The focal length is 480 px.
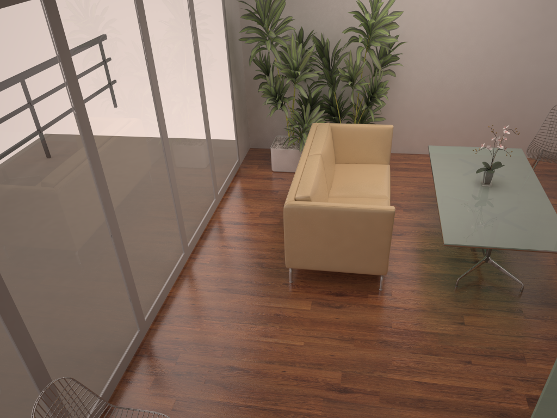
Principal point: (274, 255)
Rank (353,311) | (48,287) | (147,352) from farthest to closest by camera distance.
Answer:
(353,311) > (147,352) > (48,287)

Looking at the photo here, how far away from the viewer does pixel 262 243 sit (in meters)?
4.77

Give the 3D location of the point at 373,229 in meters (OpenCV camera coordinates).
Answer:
(0.77, -0.20, 3.77)

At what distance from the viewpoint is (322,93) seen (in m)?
6.06

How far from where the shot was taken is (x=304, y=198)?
151 inches

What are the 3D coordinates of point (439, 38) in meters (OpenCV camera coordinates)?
(1.87, -2.47, 5.45)

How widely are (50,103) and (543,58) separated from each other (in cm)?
526

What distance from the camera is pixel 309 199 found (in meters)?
3.83

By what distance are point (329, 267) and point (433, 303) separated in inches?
35.3

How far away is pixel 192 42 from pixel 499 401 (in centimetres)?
381

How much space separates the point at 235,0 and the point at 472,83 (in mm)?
2934

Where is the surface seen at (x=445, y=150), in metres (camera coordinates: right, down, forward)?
(1.79, -1.10, 5.02)

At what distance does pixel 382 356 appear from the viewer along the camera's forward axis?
352 cm

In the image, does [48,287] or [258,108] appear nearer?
[48,287]

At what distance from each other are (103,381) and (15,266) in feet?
3.95

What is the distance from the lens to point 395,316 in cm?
385

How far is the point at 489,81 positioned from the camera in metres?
5.61

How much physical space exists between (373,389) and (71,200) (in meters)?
2.27

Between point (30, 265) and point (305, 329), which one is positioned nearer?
point (30, 265)

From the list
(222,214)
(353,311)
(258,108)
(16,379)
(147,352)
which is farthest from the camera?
(258,108)

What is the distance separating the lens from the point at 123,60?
3154 mm

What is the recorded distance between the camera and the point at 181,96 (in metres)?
4.15

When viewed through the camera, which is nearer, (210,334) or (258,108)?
(210,334)
